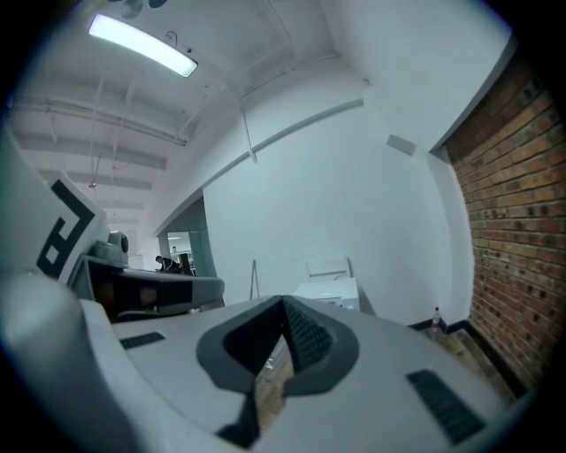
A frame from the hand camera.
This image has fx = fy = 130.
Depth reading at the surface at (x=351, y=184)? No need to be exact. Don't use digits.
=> ninety-five centimetres
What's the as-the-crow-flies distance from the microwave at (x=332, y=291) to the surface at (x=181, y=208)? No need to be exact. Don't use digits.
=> two hundred seventy-one centimetres
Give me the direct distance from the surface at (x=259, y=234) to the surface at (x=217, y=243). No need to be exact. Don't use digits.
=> sixty-nine centimetres
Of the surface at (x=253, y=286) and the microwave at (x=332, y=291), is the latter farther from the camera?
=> no
